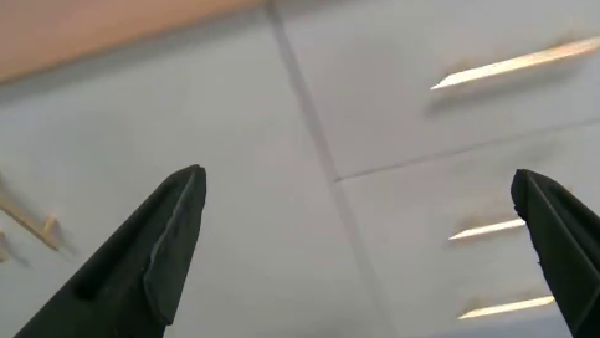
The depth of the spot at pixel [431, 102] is 393 mm.
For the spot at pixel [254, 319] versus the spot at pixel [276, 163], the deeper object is the spot at pixel [254, 319].
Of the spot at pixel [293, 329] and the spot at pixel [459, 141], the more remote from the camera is the spot at pixel [293, 329].
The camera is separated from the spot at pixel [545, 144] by 423 mm.
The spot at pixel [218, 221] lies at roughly 498 mm from the camera.
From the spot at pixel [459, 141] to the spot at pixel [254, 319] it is 415 mm.
